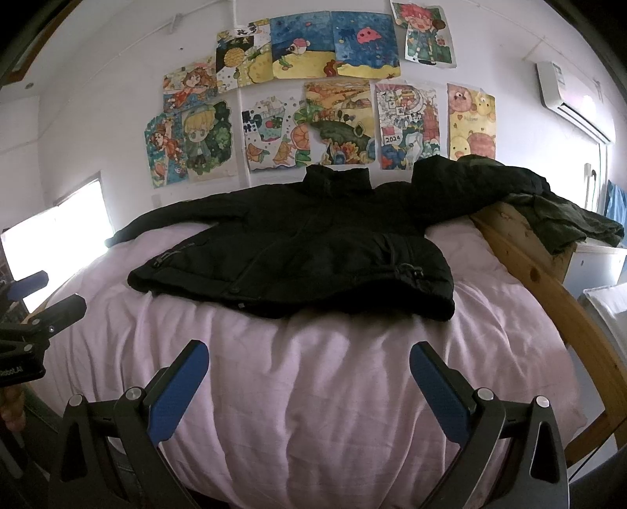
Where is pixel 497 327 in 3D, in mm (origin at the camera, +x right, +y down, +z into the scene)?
(220, 67, 212)

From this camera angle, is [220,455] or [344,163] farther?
[344,163]

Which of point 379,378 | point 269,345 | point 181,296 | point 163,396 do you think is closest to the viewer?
point 163,396

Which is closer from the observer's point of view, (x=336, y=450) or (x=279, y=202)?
(x=336, y=450)

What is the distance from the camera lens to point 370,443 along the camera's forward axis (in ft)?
0.535

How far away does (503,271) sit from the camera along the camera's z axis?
0.332 m

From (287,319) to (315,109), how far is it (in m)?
0.863

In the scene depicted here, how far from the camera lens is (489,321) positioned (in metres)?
0.222

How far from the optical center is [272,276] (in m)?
0.318

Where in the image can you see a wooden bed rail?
(548, 282)

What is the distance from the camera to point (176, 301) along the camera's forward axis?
0.296m

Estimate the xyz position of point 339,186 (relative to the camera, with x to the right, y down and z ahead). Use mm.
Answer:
(96, -270, 745)

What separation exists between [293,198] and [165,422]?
736 millimetres

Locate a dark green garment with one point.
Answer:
[564,219]

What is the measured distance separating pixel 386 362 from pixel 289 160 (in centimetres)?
90.6

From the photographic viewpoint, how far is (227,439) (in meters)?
0.176

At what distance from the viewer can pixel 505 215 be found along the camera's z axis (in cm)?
39.6

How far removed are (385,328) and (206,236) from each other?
44.0 cm

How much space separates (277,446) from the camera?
6.76 inches
